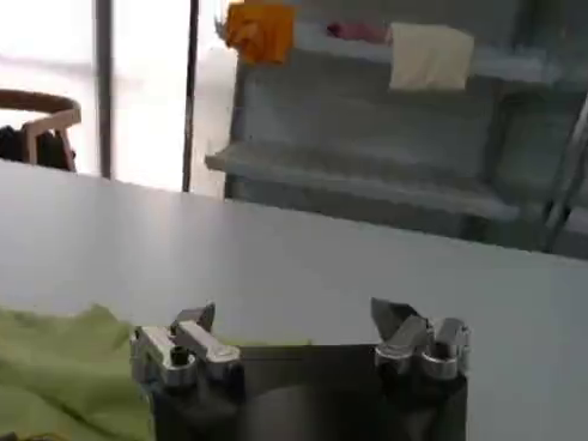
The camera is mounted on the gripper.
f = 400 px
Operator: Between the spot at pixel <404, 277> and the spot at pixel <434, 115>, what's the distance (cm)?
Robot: 109.4
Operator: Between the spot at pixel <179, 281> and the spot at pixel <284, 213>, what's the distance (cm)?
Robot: 25.8
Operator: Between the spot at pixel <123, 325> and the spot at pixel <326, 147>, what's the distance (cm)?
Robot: 125.4
